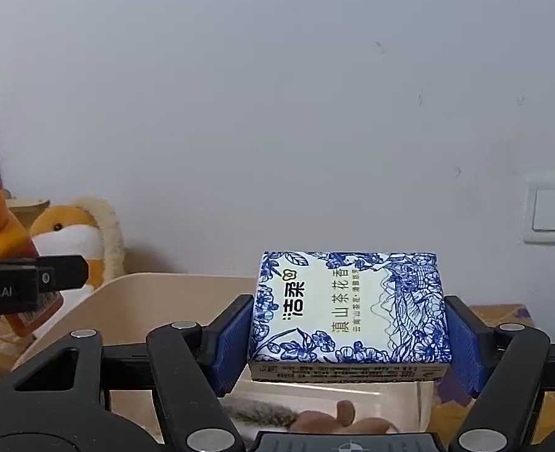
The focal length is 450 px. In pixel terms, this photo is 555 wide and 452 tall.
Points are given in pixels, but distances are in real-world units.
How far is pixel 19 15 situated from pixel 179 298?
504mm

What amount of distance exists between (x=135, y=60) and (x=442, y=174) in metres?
0.414

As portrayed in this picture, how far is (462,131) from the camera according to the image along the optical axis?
49.2 centimetres

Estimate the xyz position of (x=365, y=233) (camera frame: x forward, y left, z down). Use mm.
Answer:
(562, -108, 9)

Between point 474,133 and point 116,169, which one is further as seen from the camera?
point 116,169

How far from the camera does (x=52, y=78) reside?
1.942 ft

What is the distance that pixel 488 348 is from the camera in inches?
3.67

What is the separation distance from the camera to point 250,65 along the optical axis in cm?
52.4

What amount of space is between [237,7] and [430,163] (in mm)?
295

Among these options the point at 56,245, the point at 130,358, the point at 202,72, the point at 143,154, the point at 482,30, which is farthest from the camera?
the point at 143,154

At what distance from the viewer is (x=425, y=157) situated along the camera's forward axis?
20.22 inches

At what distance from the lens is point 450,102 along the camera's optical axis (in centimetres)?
48.5

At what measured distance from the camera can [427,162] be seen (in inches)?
20.27

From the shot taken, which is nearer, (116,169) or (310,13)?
(310,13)

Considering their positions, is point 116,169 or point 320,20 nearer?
point 320,20

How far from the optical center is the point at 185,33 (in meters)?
0.527

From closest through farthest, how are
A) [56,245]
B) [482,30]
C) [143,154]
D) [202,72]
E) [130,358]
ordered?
[130,358]
[482,30]
[56,245]
[202,72]
[143,154]

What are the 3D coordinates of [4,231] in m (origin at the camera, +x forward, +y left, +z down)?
(0.210, 0.144, 0.005)

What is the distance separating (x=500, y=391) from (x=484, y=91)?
0.484 meters

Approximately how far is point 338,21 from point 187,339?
46.8 centimetres

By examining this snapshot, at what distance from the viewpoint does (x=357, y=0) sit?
469 mm

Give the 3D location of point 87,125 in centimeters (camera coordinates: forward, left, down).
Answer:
(60.2, 27.1, -13.6)

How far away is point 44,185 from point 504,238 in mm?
665
